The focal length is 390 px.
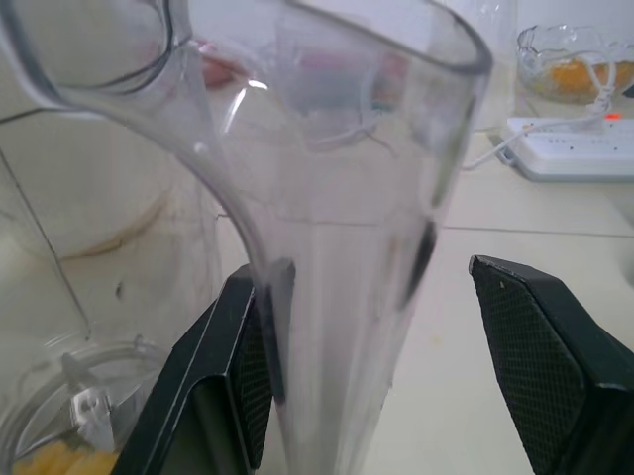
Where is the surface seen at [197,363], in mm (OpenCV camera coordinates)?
(-18, 20, 60)

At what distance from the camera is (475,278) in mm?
98

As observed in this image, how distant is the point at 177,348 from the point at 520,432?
2.65 inches

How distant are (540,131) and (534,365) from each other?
1.225 feet

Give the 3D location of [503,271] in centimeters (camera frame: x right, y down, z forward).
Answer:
(4.2, 0.8, 8.4)

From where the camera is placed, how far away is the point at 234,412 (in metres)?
0.062

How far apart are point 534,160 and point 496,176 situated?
0.040 meters

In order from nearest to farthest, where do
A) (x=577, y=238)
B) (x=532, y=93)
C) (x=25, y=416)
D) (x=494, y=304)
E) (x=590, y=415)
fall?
1. (x=590, y=415)
2. (x=494, y=304)
3. (x=25, y=416)
4. (x=577, y=238)
5. (x=532, y=93)

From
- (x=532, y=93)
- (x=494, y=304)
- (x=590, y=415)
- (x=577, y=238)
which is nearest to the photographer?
(x=590, y=415)

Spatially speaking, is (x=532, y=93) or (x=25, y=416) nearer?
(x=25, y=416)

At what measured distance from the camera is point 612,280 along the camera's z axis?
243 mm

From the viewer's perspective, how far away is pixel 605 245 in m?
0.273

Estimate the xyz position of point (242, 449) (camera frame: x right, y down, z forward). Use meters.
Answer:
(-0.012, 0.037, 0.065)

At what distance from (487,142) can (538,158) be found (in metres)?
0.051

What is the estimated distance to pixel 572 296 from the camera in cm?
7.2

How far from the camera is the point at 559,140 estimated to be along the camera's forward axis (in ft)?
1.198

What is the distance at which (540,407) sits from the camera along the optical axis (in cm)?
6.8

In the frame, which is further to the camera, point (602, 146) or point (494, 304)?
point (602, 146)

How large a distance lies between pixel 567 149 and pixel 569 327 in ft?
1.199

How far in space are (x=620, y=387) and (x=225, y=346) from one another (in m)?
0.059

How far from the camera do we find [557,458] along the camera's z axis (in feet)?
0.206

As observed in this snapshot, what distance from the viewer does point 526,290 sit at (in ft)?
0.241
